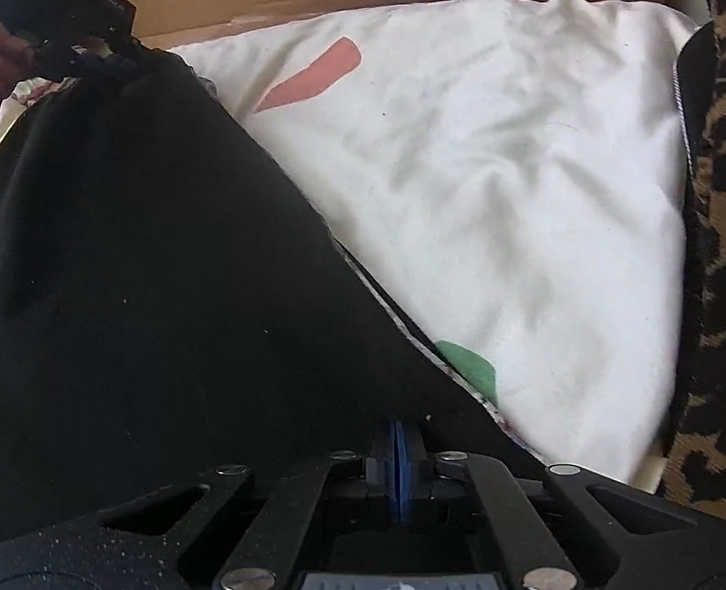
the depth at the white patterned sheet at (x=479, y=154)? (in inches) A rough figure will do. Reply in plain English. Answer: Measured from the camera, the white patterned sheet at (x=479, y=154) is 9 in away.
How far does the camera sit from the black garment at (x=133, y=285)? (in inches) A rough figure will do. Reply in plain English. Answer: From where the picture was taken, the black garment at (x=133, y=285) is about 8 in away.
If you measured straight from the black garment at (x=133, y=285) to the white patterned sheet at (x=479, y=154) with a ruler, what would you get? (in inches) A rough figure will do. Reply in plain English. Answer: The segment joining the black garment at (x=133, y=285) and the white patterned sheet at (x=479, y=154) has a length of 6 in.
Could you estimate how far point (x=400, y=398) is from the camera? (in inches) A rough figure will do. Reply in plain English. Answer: Looking through the camera, point (x=400, y=398) is about 6 in away.
